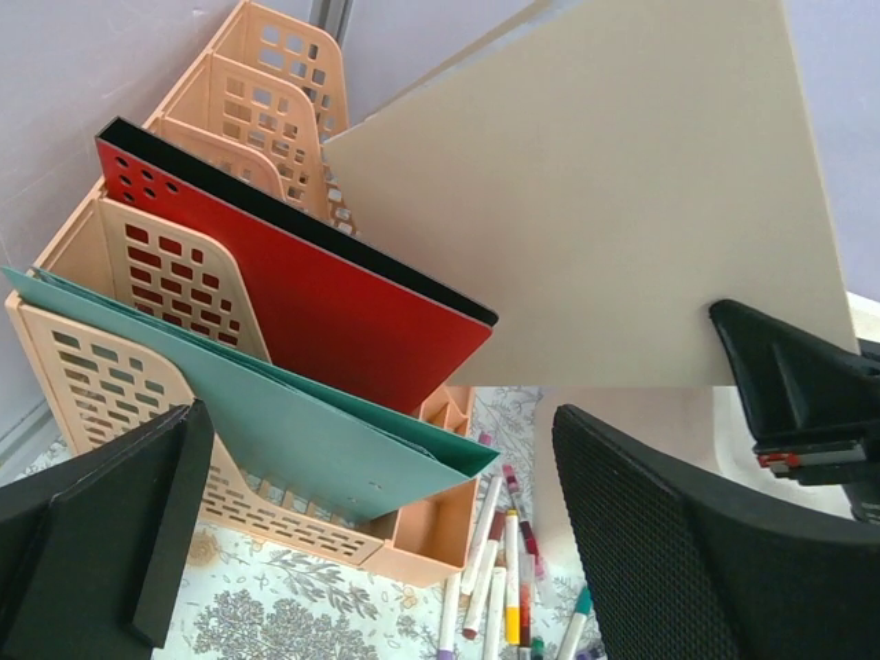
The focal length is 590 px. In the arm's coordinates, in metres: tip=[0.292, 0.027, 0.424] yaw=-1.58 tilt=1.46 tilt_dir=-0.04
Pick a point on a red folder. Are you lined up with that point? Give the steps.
Red folder: at (370, 329)
Spot straight below the gripper: (238, 625)
Offset right in the picture ≈ 0.040 m
Offset up in the picture ≈ 0.136 m
Picture right, in the arm's axes = (cos(yaw), sin(yaw)) = (cos(-1.58), sin(-1.58)) = (-0.009, -1.000)
Picture up, in the arm's axes = (-sin(yaw), cos(yaw)) = (1.000, -0.009)
Move = offset right · picture right + offset up · picture up = 0.040 · (-0.009, -1.000) + 0.136 · (1.000, -0.009) = (0.136, -0.041) m
New position = tip + move = (0.292, 0.027) + (0.136, -0.041) = (0.428, -0.014) m
Length of the move = √(0.136² + (-0.041)²) = 0.142 m
Lined up (within 0.02 m)? 0.142 ≥ 0.02, so no
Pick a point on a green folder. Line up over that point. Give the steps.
Green folder: at (362, 459)
Spot straight below the gripper: (238, 625)
Offset right in the picture ≈ 0.038 m
Offset up in the picture ≈ 0.055 m
Picture right, in the arm's axes = (cos(yaw), sin(yaw)) = (cos(-1.58), sin(-1.58)) = (-0.009, -1.000)
Picture up, in the arm's axes = (-sin(yaw), cos(yaw)) = (1.000, -0.009)
Move = offset right · picture right + offset up · picture up = 0.038 · (-0.009, -1.000) + 0.055 · (1.000, -0.009) = (0.055, -0.038) m
New position = tip + move = (0.292, 0.027) + (0.055, -0.038) = (0.347, -0.011) m
Length of the move = √(0.055² + (-0.038)²) = 0.067 m
Already lined up (within 0.02 m)? 0.067 ≥ 0.02, so no
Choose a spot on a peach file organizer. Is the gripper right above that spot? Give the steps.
Peach file organizer: at (112, 384)
Spot straight below the gripper: (238, 625)
Offset right in the picture ≈ -0.103 m
Offset up in the picture ≈ 0.096 m
Picture right, in the arm's axes = (cos(yaw), sin(yaw)) = (cos(-1.58), sin(-1.58)) = (-0.009, -1.000)
Picture up, in the arm's axes = (-sin(yaw), cos(yaw)) = (1.000, -0.009)
Move = offset right · picture right + offset up · picture up = -0.103 · (-0.009, -1.000) + 0.096 · (1.000, -0.009) = (0.097, 0.102) m
New position = tip + move = (0.292, 0.027) + (0.097, 0.102) = (0.389, 0.129) m
Length of the move = √(0.097² + 0.102²) = 0.141 m
Lined up (within 0.02 m)? 0.141 ≥ 0.02, so no
